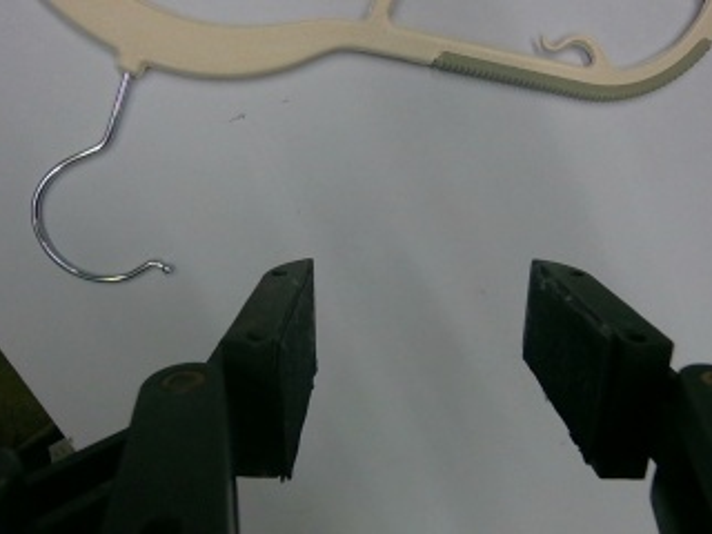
Prompt: distance camera the spot at (661, 141)
Round it.
Response: 20 centimetres

Prompt: What's the z-distance of the spot at (475, 466) from the camera? Round it.
Response: 21 centimetres

Prompt: Find the distance between the spot at (521, 437) and the camera. Round it.
Response: 21 centimetres

Prompt: Distance of the spot at (472, 56) from the lens? Round it.
Response: 19 centimetres

Prompt: how about the spot at (3, 294), is it farther than 13 centimetres from the camera
Response: yep

Prompt: what is the distance from camera to the spot at (584, 219) minus the distance to the spot at (12, 92)
Round it.
Response: 3 centimetres

